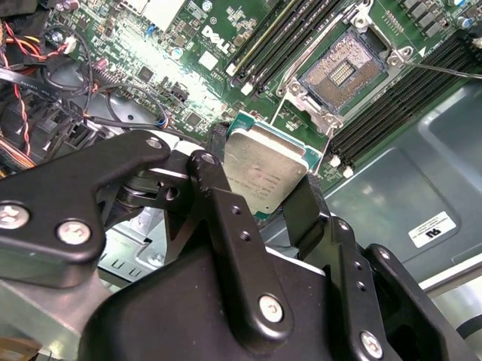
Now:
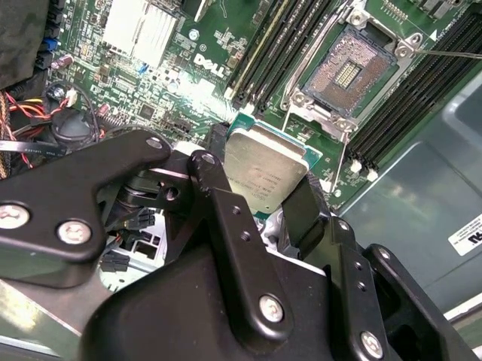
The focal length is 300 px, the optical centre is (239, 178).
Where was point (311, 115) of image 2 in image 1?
[303, 105]
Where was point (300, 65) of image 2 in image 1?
[301, 56]
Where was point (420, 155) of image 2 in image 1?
[393, 159]
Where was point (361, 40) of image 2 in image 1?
[360, 43]
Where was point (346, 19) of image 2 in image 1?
[350, 21]
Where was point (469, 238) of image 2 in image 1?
[426, 233]
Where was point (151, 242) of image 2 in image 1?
hidden
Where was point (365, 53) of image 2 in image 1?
[361, 55]
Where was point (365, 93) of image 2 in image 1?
[355, 94]
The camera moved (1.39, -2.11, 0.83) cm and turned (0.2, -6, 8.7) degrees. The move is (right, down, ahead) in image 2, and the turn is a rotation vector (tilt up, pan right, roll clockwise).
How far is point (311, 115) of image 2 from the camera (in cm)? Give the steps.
In image 1: (303, 105)
Lens distortion: small
Without the rotation = (303, 105) rotated by (-0.2, 6, -8.7) degrees = (324, 93)
Shift in y = 93 − 115 = -22 px
Pixels from centre = 93 − 178 = -85 px
Depth = (focal length × move down − pixels from centre × move ahead) / shift = (300 × (-2.11) − (-85) × 0.83) / (-22) = (-633 − (-70.55)) / (-22) = -562.45 / (-22) = 25.6 cm
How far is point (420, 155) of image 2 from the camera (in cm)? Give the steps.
In image 1: (393, 159)
Lens distortion: small
Without the rotation = (393, 159) rotated by (-0.2, 6, -8.7) degrees = (430, 132)
Shift in y = 132 − 155 = -23 px
Pixels from centre = 132 − 178 = -46 px
Depth = (focal length × move down − pixels from centre × move ahead) / shift = (300 × (-2.11) − (-46) × 0.83) / (-23) = (-633 − (-38.18)) / (-23) = -594.82 / (-23) = 25.9 cm
